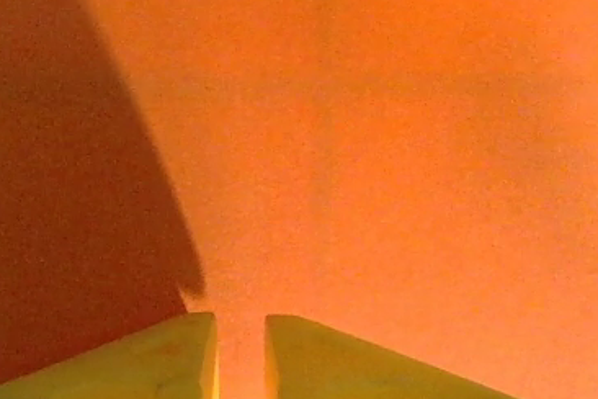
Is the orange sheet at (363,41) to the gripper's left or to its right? Looks like right.
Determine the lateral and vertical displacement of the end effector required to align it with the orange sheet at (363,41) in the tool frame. Move 2.1 cm to the right and 3.5 cm up.
